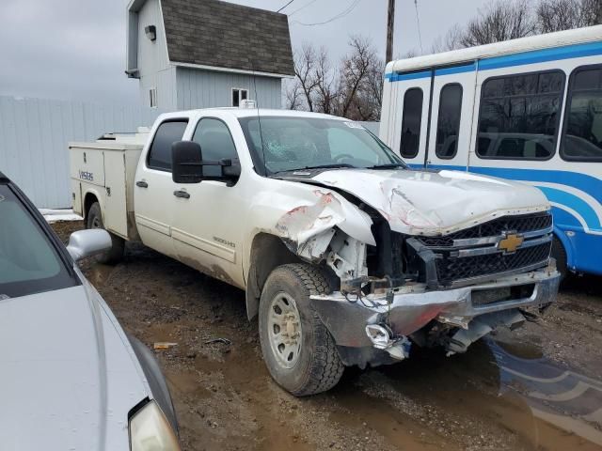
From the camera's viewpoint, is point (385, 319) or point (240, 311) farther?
point (240, 311)

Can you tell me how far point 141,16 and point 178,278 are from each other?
719 inches

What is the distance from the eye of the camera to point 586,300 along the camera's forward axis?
5648 mm

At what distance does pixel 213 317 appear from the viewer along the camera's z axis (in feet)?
15.8

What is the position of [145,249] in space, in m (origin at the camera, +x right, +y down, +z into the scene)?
(-2.39, 0.37, 7.41)

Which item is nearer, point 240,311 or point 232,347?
point 232,347

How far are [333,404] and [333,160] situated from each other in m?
2.03

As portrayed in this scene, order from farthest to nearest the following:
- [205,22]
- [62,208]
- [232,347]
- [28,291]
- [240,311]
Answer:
[205,22], [62,208], [240,311], [232,347], [28,291]

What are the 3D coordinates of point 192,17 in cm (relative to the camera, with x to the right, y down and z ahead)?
(-416, -798, 1845)

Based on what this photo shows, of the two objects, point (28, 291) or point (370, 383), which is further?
point (370, 383)

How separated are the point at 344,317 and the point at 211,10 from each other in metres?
18.8

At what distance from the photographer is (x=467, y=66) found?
6.73 m

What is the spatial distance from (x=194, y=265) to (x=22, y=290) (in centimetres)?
253

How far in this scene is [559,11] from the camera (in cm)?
2900

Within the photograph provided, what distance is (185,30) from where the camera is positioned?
18.1 metres

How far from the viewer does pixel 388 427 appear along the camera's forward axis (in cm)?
306

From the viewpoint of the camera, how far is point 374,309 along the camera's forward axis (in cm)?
275

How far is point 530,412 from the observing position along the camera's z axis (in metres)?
3.26

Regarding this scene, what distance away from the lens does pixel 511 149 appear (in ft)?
20.6

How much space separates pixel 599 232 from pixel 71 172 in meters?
7.04

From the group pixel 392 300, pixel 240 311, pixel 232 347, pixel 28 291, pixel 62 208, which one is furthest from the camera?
pixel 62 208

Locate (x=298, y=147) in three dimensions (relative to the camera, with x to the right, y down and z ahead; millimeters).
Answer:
(-21, -693, 4254)

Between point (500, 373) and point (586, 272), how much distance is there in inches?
93.6
